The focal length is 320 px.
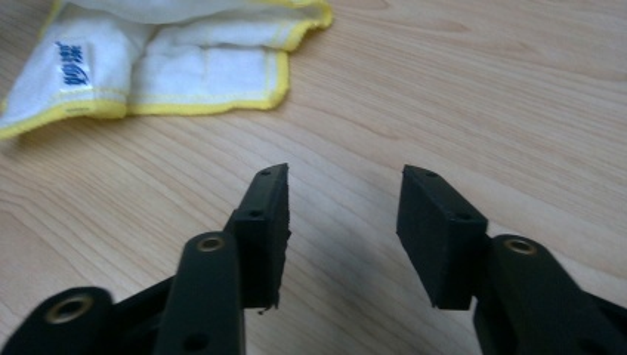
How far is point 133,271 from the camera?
0.403 feet

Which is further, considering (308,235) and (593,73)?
(593,73)

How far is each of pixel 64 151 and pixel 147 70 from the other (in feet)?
0.20

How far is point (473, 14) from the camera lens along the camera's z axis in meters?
0.19

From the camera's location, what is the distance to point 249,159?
14.7 cm

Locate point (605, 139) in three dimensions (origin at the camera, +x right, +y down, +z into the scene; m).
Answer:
(0.133, -0.017, 0.144)

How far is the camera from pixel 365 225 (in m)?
0.13

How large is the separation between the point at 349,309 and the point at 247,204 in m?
0.06

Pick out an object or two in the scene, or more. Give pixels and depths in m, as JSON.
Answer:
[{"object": "small blue-lettered label", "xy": [73, 64], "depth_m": 0.144}, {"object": "folded cloth", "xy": [169, 67], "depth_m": 0.178}]

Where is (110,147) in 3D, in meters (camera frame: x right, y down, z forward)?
(-0.097, -0.015, 0.153)

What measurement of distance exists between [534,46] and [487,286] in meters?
0.17

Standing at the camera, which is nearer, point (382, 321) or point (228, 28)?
point (382, 321)

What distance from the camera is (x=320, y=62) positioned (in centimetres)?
17.7

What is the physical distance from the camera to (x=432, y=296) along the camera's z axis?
78 millimetres

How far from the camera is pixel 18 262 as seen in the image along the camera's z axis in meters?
0.13

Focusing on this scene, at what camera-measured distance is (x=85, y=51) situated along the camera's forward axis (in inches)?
5.86

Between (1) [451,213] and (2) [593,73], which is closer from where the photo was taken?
(1) [451,213]

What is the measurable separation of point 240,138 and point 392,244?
84 millimetres
